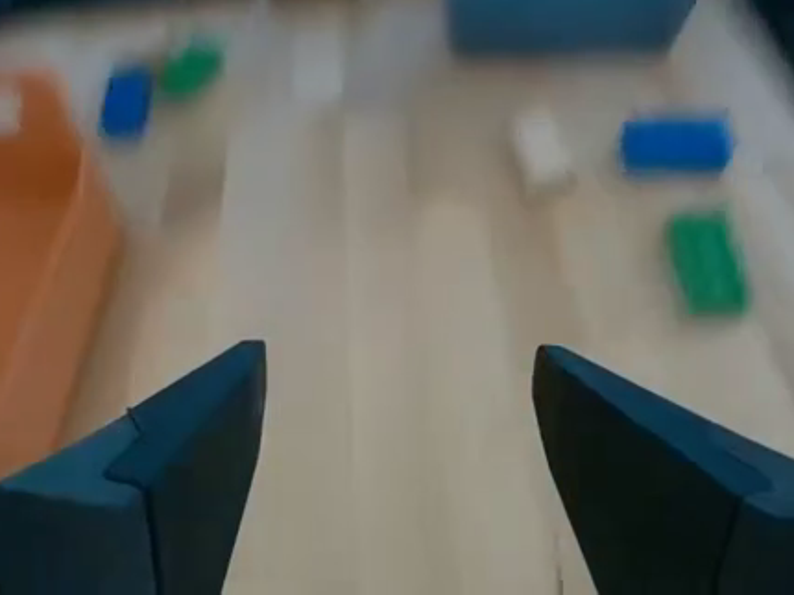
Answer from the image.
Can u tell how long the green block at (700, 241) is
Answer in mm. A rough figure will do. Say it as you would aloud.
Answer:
sixty-three millimetres
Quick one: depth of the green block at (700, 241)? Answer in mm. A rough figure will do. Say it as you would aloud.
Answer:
three hundred fifty-one millimetres
